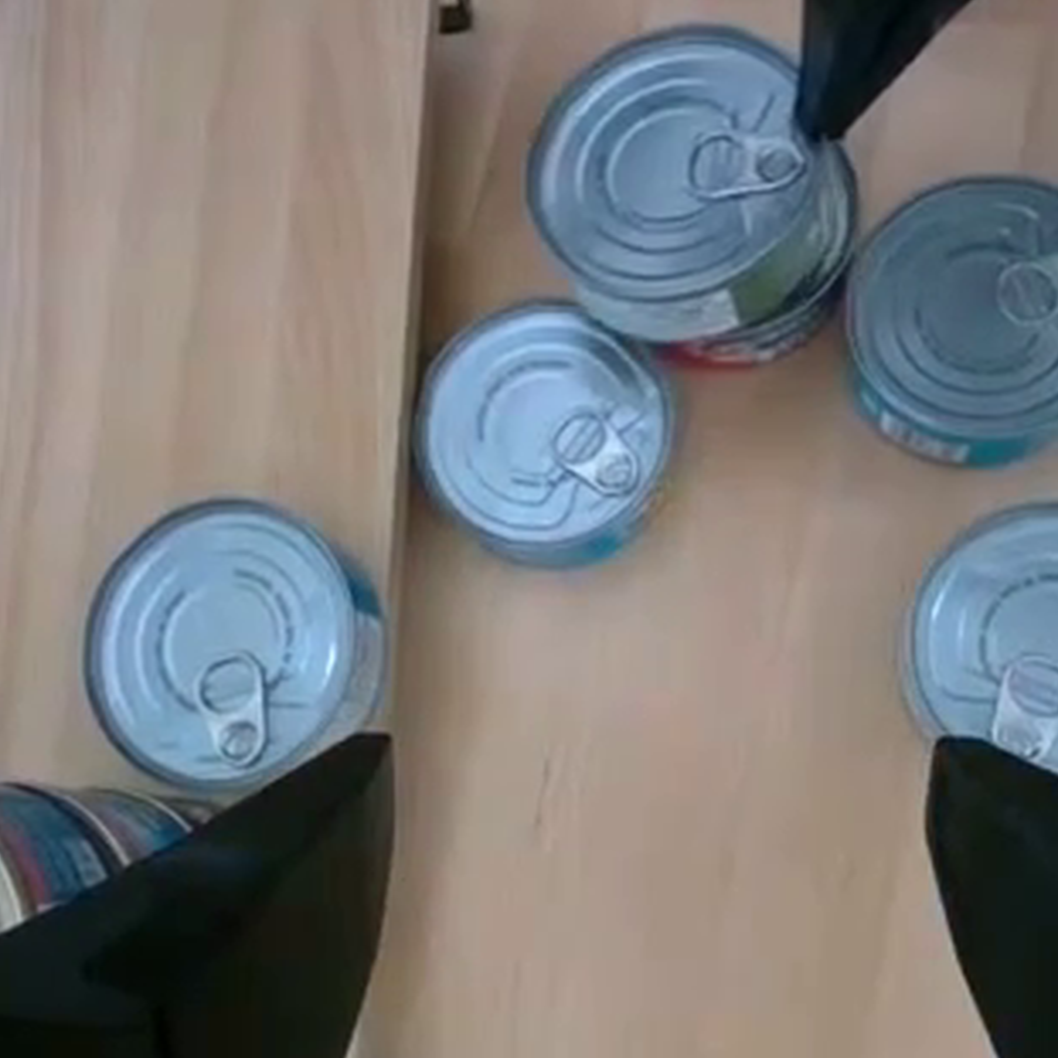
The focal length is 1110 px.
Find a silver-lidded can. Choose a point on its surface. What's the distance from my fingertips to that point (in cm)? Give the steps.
Where the fingertips would meet: pixel (645, 794), depth ≈ 11.0 cm
Silver-lidded can: pixel (229, 644), depth ≈ 32.2 cm
Forward = object depth - fingertip depth = 32.2 - 11.0 = 21.2 cm
Right of the fingertips ≈ -10.2 cm
Down from the fingertips ≈ -0.6 cm
Distance = sqrt(forward^2 + right^2 + down^2) = sqrt(21.2^2 + (-10.2)^2 + (-0.6)^2) = 23.5 cm
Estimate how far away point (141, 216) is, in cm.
38.9
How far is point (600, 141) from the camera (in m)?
0.336
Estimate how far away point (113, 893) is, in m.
0.072
